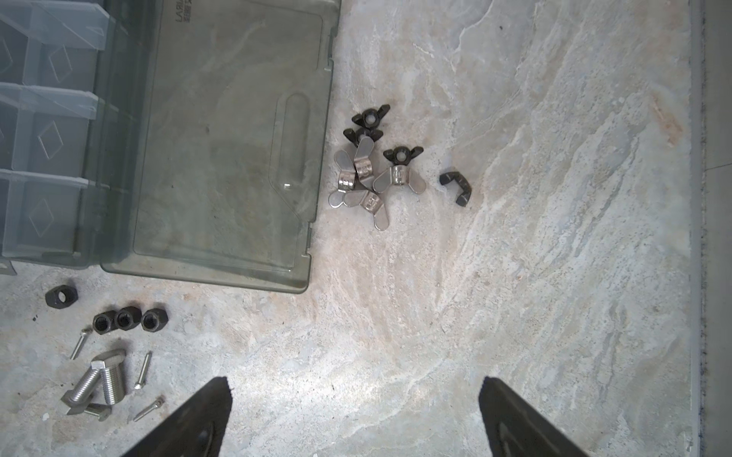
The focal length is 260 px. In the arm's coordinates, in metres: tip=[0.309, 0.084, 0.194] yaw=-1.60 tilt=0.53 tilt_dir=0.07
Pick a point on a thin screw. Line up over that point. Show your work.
Thin screw: at (146, 362)
Where the gripper would land: (360, 306)
Offset right in the image ≈ -0.234 m
Offset up in the image ≈ -0.058 m
Image right, in the arm's axes = (cos(yaw), sin(yaw)) = (cos(-1.60), sin(-1.60)) = (-0.029, -1.000)
Image up, in the arm's axes = (-sin(yaw), cos(yaw)) = (1.000, -0.029)
Move = offset right * image right + offset up * image up = -0.234 * (-0.029, -1.000) + (-0.058) * (1.000, -0.029) = (-0.051, 0.236) m
Goal = tip + move = (0.309, 0.084) + (-0.051, 0.236) = (0.258, 0.320) m
Length of the move = sqrt((-0.051)^2 + 0.236^2) = 0.241 m
Already lined up (within 0.02 m)? 0.241 >= 0.02, so no
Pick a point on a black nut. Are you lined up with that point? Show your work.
Black nut: at (128, 316)
Where the gripper would land: (360, 306)
Offset right in the image ≈ -0.255 m
Offset up in the image ≈ -0.010 m
Image right, in the arm's axes = (cos(yaw), sin(yaw)) = (cos(-1.60), sin(-1.60)) = (-0.029, -1.000)
Image up, in the arm's axes = (-sin(yaw), cos(yaw)) = (1.000, -0.029)
Move = offset right * image right + offset up * image up = -0.255 * (-0.029, -1.000) + (-0.010) * (1.000, -0.029) = (-0.003, 0.255) m
Goal = tip + move = (0.309, 0.084) + (-0.003, 0.255) = (0.306, 0.339) m
Length of the move = sqrt((-0.003)^2 + 0.255^2) = 0.255 m
Lined up (within 0.02 m)? 0.255 >= 0.02, so no
